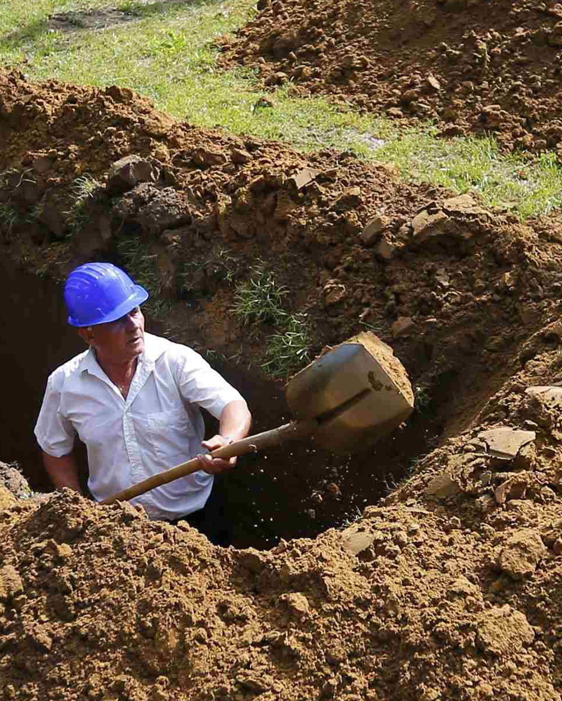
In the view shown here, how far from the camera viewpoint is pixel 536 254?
5426mm

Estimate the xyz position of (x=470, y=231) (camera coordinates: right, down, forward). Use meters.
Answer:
(0.84, -0.53, 5.64)

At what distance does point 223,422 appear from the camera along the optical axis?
4.86 m

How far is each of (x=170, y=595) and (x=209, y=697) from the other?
31 centimetres

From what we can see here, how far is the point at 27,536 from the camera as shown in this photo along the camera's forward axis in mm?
3914

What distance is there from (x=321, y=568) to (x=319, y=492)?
1.96 meters

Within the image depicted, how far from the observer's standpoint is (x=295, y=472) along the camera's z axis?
581 centimetres

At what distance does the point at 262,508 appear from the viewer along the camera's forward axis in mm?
5969

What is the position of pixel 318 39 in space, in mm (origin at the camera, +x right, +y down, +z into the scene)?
(252, -2117, 8589)

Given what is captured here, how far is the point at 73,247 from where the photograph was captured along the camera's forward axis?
6.58 m

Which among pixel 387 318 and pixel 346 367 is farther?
pixel 387 318

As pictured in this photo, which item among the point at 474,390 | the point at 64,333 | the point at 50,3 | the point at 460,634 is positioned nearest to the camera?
the point at 460,634

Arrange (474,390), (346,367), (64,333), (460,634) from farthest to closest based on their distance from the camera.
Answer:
(64,333), (474,390), (346,367), (460,634)

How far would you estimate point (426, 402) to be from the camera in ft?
17.7

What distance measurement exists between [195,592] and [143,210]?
298cm

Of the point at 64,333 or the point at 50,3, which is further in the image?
the point at 50,3

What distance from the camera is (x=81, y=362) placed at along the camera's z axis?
16.4 feet

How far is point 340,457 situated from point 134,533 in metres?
1.94

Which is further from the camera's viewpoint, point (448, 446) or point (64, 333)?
point (64, 333)

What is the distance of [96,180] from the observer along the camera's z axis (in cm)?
661

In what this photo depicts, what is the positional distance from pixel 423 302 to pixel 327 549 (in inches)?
73.6

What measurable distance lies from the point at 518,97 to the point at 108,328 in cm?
383

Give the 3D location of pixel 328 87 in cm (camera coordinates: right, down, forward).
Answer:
(31, -169, 815)
